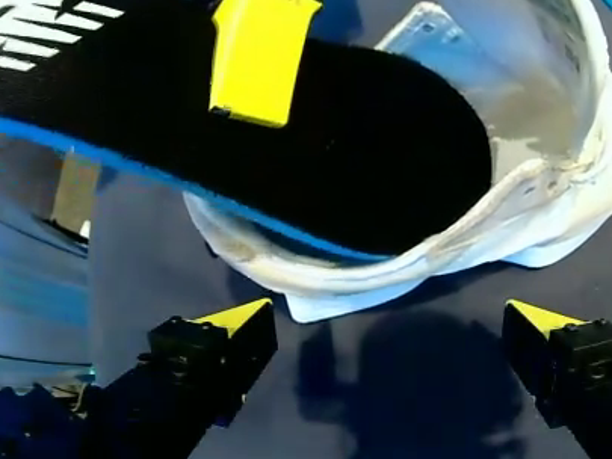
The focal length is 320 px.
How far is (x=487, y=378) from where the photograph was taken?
0.15 metres

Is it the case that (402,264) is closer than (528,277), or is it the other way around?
(402,264)

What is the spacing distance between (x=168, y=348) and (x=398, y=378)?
14.1 cm

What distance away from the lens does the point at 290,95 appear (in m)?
0.07

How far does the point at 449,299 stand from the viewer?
173mm

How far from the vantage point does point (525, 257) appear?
0.495 feet

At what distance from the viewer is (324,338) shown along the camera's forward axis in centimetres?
19.2

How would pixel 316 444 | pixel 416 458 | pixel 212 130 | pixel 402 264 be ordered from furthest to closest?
1. pixel 316 444
2. pixel 416 458
3. pixel 402 264
4. pixel 212 130

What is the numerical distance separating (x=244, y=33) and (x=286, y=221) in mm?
48

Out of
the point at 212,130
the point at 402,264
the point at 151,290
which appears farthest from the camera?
the point at 151,290

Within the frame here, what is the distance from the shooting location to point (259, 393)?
196 mm

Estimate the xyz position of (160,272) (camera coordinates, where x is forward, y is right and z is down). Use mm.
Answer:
(246, -123, 38)

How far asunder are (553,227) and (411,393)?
12.5cm

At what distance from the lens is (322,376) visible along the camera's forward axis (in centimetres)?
18.6

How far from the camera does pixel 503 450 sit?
13.6 cm

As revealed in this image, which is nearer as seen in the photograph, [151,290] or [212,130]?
[212,130]

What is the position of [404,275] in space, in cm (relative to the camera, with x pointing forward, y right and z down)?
(10.4, 3.3, 1.6)

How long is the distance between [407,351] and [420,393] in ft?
0.09

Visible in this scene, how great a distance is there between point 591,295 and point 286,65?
21.5 cm

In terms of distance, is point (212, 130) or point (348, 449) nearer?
point (212, 130)

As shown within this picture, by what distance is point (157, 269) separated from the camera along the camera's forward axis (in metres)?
0.25

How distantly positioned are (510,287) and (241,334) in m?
0.16

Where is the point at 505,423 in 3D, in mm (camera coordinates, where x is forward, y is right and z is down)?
(141, 110, 126)
